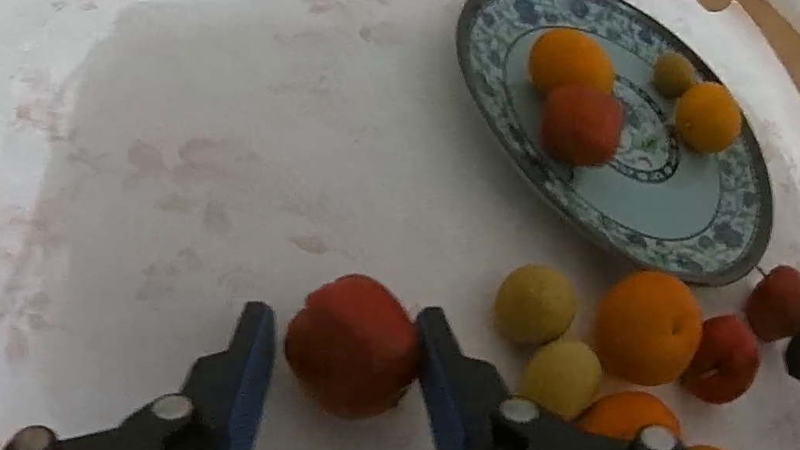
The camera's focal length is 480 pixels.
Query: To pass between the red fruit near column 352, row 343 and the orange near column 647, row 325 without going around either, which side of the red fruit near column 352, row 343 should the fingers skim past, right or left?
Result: right
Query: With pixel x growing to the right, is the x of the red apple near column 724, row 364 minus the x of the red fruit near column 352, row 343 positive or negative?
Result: positive
